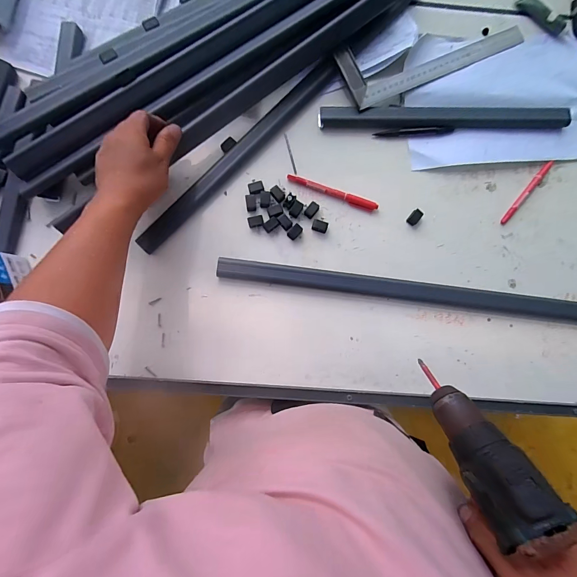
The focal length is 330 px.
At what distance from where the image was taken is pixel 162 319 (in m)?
0.48

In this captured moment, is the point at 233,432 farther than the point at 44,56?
No

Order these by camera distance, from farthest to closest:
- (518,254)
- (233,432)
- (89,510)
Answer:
(518,254) → (233,432) → (89,510)

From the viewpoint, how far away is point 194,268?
48.2 centimetres

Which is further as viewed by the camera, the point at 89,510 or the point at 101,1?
the point at 101,1

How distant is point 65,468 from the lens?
8.22 inches

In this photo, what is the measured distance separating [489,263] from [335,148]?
0.29m

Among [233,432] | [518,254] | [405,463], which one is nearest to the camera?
[405,463]

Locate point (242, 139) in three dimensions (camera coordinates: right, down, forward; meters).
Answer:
(-0.067, -0.216, 0.486)

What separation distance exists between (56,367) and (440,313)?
0.47 meters

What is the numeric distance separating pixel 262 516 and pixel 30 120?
0.54 m

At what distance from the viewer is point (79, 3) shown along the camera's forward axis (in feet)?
1.64

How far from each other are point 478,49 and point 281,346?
1.766 ft

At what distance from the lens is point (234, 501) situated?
245 mm

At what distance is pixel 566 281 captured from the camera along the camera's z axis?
488mm

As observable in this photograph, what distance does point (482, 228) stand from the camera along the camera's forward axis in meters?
0.49

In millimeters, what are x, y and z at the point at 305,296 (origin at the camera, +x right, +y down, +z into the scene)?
(24, 12, 484)

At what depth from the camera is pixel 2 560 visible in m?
0.16

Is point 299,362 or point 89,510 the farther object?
point 299,362

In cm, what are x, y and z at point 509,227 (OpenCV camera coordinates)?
(33.3, -9.1, 49.6)

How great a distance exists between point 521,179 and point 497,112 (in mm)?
112

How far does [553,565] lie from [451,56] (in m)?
0.62

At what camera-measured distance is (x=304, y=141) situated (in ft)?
1.63
